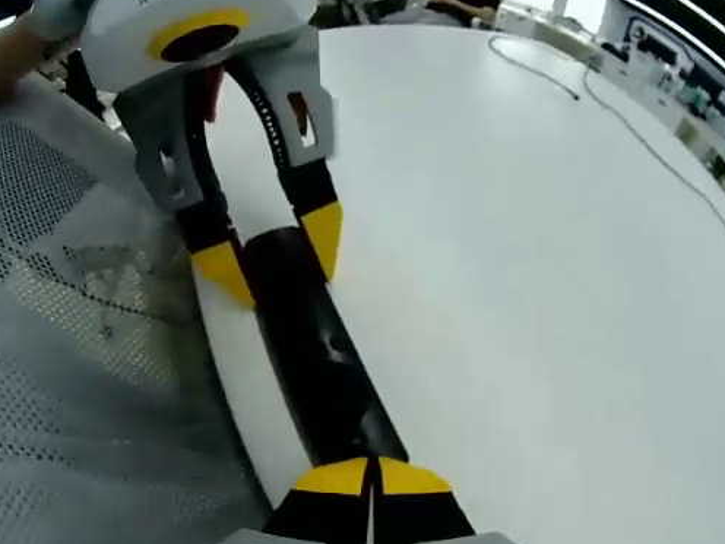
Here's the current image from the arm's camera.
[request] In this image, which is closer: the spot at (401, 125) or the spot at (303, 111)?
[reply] the spot at (303, 111)
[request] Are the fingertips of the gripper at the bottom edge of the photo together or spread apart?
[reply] They are closed together, with their yellow tips touching or nearly so.
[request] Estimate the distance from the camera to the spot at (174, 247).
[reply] roughly 19.4 centimetres
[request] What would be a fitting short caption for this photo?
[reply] Two grippers and a black object
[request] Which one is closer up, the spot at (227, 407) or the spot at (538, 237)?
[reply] the spot at (227, 407)
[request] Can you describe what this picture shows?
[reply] Two grippers with yellow-and-black fingertips meet at opposite ends of a long black object over a white tabletop, with grey mesh at the left and a cluttered room behind.
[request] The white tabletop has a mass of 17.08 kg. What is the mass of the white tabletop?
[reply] 17.08 kg
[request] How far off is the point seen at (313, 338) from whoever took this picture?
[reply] roughly 14.2 centimetres
